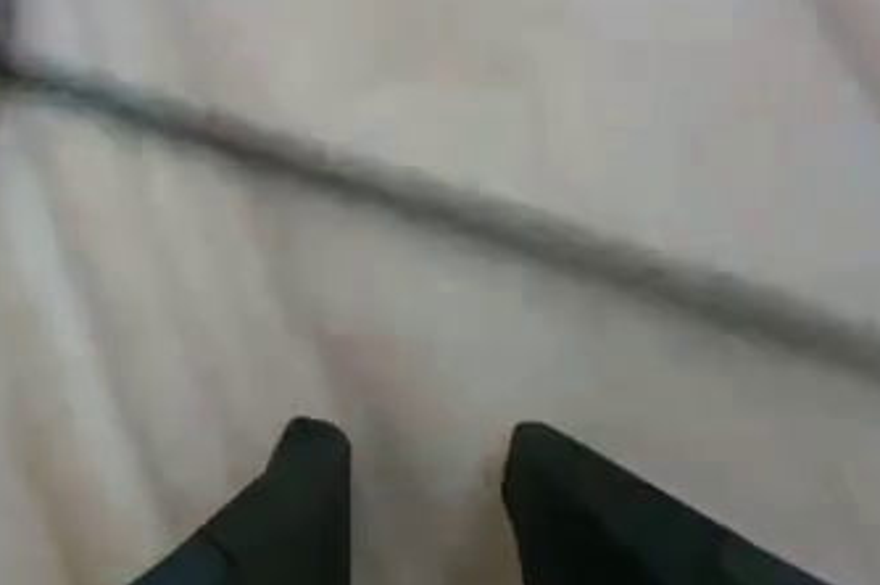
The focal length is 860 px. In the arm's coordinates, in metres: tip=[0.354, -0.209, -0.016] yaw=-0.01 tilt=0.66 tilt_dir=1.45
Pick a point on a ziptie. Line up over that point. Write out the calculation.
Ziptie: at (512, 225)
Going straight down, the gripper lands at: (439, 460)
Gap right in the picture ≈ 0.005 m
Gap up in the picture ≈ 0.023 m
Picture right, in the arm's axes = (cos(yaw), sin(yaw)) = (cos(-0.01), sin(-0.01)) = (1.000, -0.010)
Picture up, in the arm's axes = (-sin(yaw), cos(yaw)) = (0.010, 1.000)
Move = gap right * picture right + gap up * picture up = 0.005 * (1.000, -0.010) + 0.023 * (0.010, 1.000) = (0.005, 0.023) m
New position = tip + move = (0.354, -0.209) + (0.005, 0.023) = (0.359, -0.186) m
Length of the move = sqrt(0.005^2 + 0.023^2) = 0.024 m
Lined up before moving (within 0.02 m)? 0.024 >= 0.02, so no
